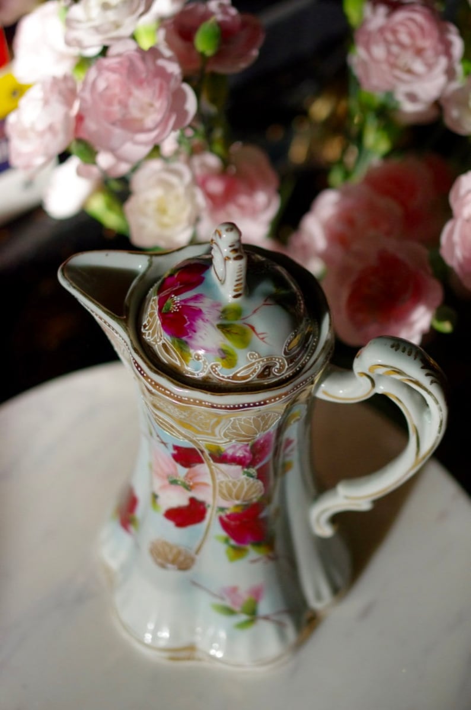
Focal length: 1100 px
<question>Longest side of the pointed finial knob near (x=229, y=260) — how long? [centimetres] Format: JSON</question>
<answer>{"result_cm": 3.4}</answer>
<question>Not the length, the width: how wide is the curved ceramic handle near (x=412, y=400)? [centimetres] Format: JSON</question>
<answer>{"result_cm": 6.2}</answer>
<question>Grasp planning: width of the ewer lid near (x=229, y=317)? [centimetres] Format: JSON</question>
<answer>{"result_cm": 7.9}</answer>
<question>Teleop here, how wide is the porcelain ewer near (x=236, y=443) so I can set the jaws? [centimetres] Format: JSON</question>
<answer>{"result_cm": 16.9}</answer>
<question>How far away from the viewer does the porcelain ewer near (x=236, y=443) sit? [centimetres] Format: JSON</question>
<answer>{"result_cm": 50.8}</answer>
